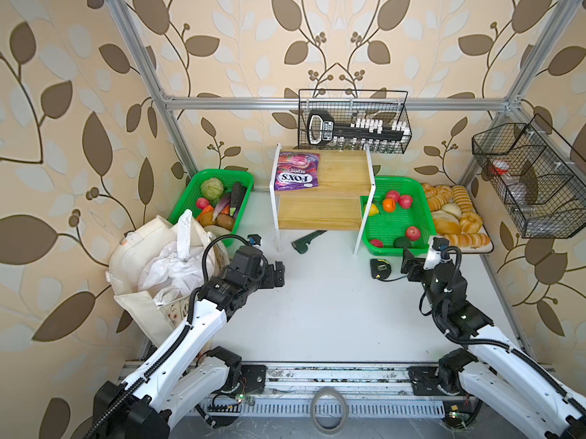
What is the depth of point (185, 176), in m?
1.142
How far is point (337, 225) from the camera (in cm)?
90.3
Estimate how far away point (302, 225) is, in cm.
90.3
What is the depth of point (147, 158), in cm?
88.4
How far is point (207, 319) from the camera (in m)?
0.502
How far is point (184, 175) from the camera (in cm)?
113.1
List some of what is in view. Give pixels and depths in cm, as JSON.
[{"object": "green cabbage", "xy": [211, 188], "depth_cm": 112.5}, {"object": "purple Fox's candy bag", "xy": [291, 173], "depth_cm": 78.0}, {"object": "white wooden two-tier shelf", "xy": [309, 190], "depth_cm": 76.4}]
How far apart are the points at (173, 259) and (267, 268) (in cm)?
26.3
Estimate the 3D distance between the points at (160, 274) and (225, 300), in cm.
32.1
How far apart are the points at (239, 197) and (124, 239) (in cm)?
44.4
